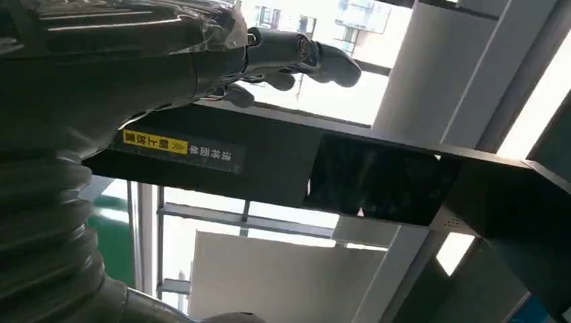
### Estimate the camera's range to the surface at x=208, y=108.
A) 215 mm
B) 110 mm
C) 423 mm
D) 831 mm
C

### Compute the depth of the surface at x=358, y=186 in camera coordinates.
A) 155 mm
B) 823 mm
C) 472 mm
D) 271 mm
C

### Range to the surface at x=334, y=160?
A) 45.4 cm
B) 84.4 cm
A

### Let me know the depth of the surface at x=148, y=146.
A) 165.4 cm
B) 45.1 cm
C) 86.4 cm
B

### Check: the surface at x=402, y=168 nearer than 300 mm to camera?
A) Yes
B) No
B

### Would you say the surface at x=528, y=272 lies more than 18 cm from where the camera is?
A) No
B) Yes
B

